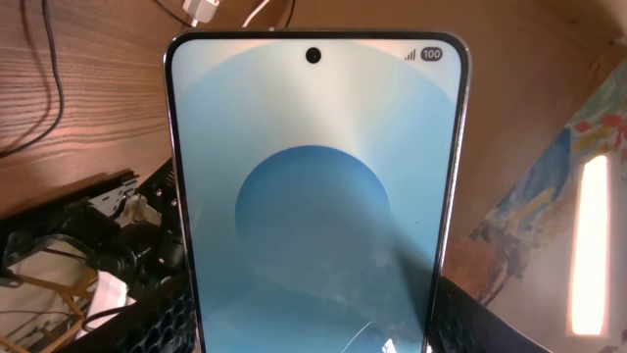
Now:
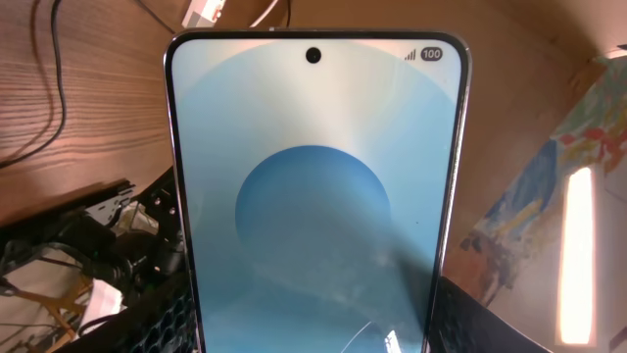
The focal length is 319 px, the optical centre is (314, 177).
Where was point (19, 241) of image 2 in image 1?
[21, 233]
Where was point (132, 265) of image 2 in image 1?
[136, 256]
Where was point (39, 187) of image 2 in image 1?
[40, 178]
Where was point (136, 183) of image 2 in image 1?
[140, 173]
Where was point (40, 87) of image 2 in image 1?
[35, 74]
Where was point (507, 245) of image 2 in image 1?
[517, 235]
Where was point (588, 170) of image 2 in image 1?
[604, 157]
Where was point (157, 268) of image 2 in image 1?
[161, 260]
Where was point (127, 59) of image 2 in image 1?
[126, 44]
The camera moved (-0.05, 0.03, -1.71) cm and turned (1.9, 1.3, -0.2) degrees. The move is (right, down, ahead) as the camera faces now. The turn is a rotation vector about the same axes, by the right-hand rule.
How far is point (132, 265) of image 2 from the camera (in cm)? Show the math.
In image 1: (136, 256)
Lens distortion: small
Without the rotation = (136, 256) rotated by (-1.9, -1.3, 0.2) degrees = (124, 268)
Disparity in x = 124 − 132 = -8 px, too small to triangulate
Depth ≈ 46.4 cm
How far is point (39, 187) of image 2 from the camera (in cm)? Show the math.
In image 1: (40, 178)
Lens distortion: small
Without the rotation = (40, 178) rotated by (-1.9, -1.3, 0.2) degrees = (27, 188)
Disparity in x = 27 − 39 = -12 px
Pixels from centre = 27 − 314 = -287 px
Depth = (focal length × move right − pixels from centre × move ahead) ÷ disparity = (319 × (-0.05) − (-287) × (-1.71)) ÷ (-12) = (-15.95 − 490.77) ÷ (-12) = -506.72 ÷ (-12) = 42.2 cm
